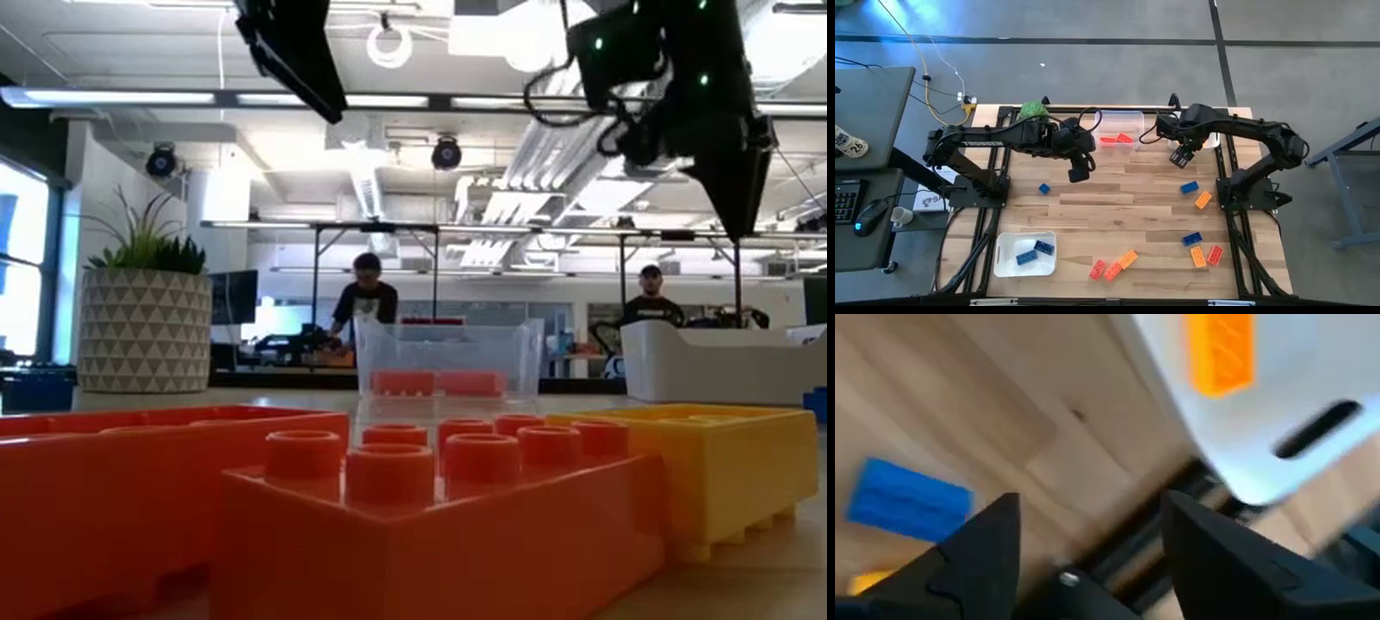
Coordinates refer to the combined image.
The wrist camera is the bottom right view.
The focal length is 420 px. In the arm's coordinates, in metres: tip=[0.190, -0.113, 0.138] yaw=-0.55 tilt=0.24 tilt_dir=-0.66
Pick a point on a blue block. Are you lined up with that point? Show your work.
Blue block: pixel (909, 500)
Going straight down, the gripper lands at: (1011, 371)
Gap right in the picture ≈ -0.064 m
Gap up in the picture ≈ -0.068 m
Picture right, in the arm's axes = (cos(yaw), sin(yaw)) = (cos(-0.55), sin(-0.55)) = (0.853, -0.523)
Picture up, in the arm's axes = (-sin(yaw), cos(yaw)) = (0.523, 0.853)
Move = gap right * picture right + gap up * picture up = -0.064 * (0.853, -0.523) + (-0.068) * (0.523, 0.853) = (-0.090, -0.025) m
New position = tip + move = (0.190, -0.113) + (-0.090, -0.025) = (0.100, -0.138) m
Distance to move = sqrt((-0.090)^2 + (-0.025)^2) = 0.093 m
Lined up (within 0.02 m)? 0.093 >= 0.02, so no
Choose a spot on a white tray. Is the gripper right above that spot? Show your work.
White tray: pixel (1283, 357)
Going straight down, the gripper lands at: (1011, 371)
Gap right in the picture ≈ 0.191 m
Gap up in the picture ≈ -0.001 m
Picture right, in the arm's axes = (cos(yaw), sin(yaw)) = (cos(-0.55), sin(-0.55)) = (0.853, -0.523)
Picture up, in the arm's axes = (-sin(yaw), cos(yaw)) = (0.523, 0.853)
Move = gap right * picture right + gap up * picture up = 0.191 * (0.853, -0.523) + (-0.001) * (0.523, 0.853) = (0.162, -0.101) m
New position = tip + move = (0.190, -0.113) + (0.162, -0.101) = (0.352, -0.214) m
Distance to move = sqrt(0.162^2 + (-0.101)^2) = 0.191 m
Lined up (within 0.02 m)? 0.191 >= 0.02, so no
